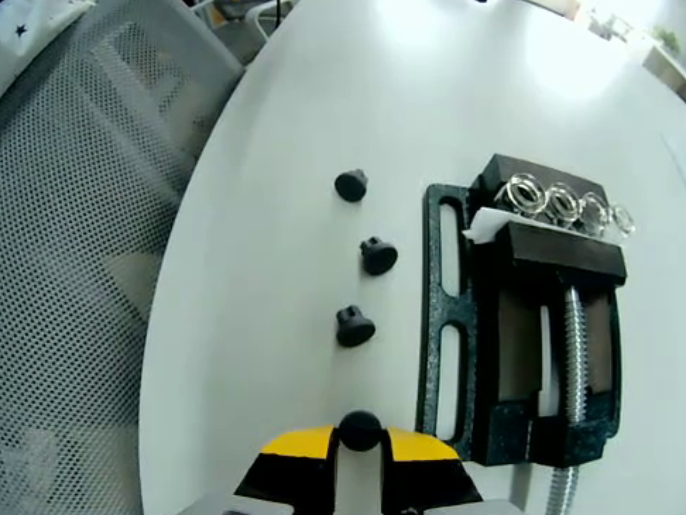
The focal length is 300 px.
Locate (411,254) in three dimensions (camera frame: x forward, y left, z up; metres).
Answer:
(0.156, -0.036, 0.002)

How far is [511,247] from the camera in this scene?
0.110 metres

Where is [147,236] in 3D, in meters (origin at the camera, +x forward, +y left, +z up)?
(0.183, 0.141, 0.018)

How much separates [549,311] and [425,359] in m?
0.065

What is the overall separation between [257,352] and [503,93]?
0.286 meters

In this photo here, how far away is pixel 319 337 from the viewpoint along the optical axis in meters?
0.141

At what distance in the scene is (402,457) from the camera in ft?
0.242

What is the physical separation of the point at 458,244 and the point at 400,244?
0.033m

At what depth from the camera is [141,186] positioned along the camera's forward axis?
18.3cm

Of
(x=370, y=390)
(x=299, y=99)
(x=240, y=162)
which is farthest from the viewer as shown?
(x=299, y=99)

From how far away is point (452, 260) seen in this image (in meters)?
0.152

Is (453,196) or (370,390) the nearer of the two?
(370,390)

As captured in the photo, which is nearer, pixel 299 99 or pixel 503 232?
pixel 503 232

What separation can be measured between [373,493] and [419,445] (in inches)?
2.32

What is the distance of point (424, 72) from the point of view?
0.227 metres

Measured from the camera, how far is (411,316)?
143 millimetres

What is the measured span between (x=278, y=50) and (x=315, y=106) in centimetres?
12.3

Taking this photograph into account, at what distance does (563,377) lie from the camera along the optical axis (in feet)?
0.322

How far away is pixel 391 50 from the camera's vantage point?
0.245 metres

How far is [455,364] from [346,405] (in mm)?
56

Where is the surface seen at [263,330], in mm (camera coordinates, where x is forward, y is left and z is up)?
(144, 40, -36)

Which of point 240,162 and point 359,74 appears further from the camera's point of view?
point 359,74

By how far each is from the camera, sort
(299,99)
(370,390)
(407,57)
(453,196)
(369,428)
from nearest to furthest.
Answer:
1. (369,428)
2. (370,390)
3. (453,196)
4. (299,99)
5. (407,57)
